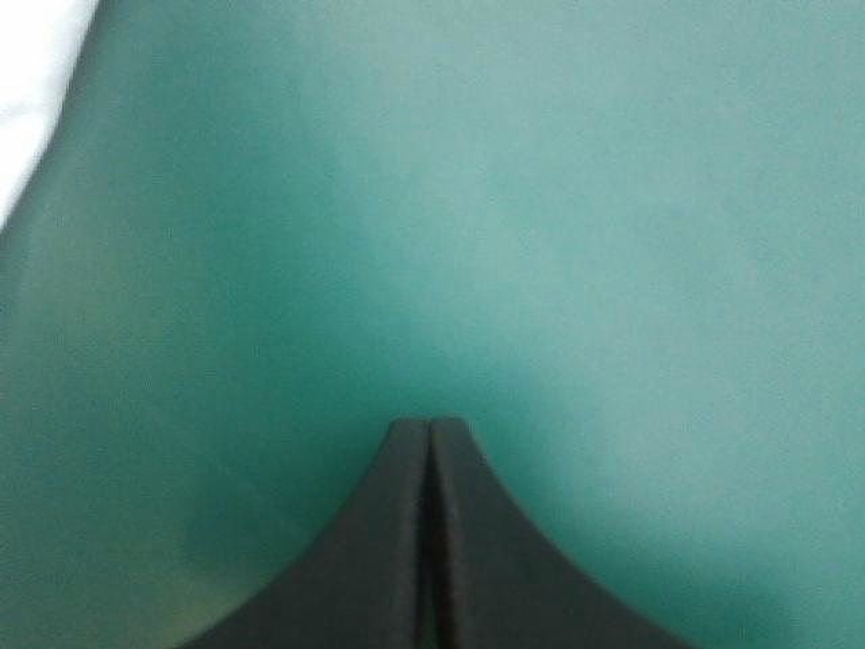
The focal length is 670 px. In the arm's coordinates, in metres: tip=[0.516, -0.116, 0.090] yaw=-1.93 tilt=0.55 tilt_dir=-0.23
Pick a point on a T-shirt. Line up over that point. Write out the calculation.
T-shirt: at (33, 81)
Going straight down, the gripper lands at: (437, 464)
Offset right in the picture ≈ -0.084 m
Offset up in the picture ≈ 0.081 m
Picture right, in the arm's axes = (cos(yaw), sin(yaw)) = (cos(-1.93), sin(-1.93)) = (-0.352, -0.936)
Picture up, in the arm's axes = (-sin(yaw), cos(yaw)) = (0.936, -0.352)
Move = offset right × picture right + offset up × picture up = -0.084 × (-0.352, -0.936) + 0.081 × (0.936, -0.352) = (0.105, 0.050) m
New position = tip + move = (0.516, -0.116) + (0.105, 0.050) = (0.621, -0.066) m
Length of the move = √(0.105² + 0.050²) = 0.116 m
Lined up already (within 0.02 m)? 0.116 ≥ 0.02, so no
